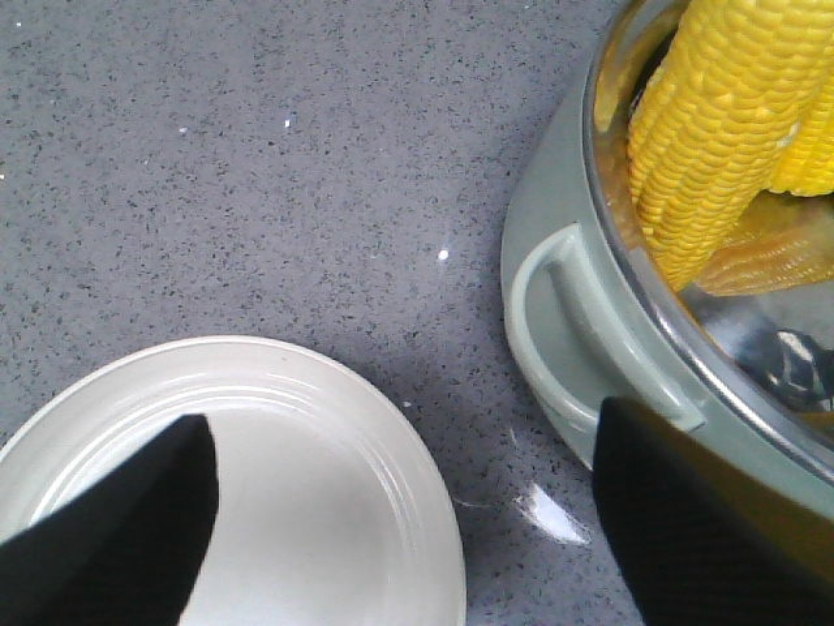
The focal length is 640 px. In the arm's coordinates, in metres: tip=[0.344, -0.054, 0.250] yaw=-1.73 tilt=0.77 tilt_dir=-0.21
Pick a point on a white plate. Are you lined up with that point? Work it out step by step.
White plate: pixel (336, 528)
Where the gripper would land if lowered straight down: (371, 506)
Gap right in the image ≈ -0.015 m
Gap up in the image ≈ -0.009 m
Image right, in the arm's axes = (cos(yaw), sin(yaw)) = (cos(-1.73), sin(-1.73)) = (-0.159, -0.987)
Image up, in the arm's axes = (-sin(yaw), cos(yaw)) = (0.987, -0.159)
Move = gap right × image right + gap up × image up = -0.015 × (-0.159, -0.987) + (-0.009) × (0.987, -0.159) = (-0.006, 0.016) m
Target = tip + move = (0.344, -0.054) + (-0.006, 0.016) = (0.338, -0.038) m
Distance to move = √((-0.006)² + 0.016²) = 0.017 m
Lined up (within 0.02 m)? 0.017 < 0.02, so yes
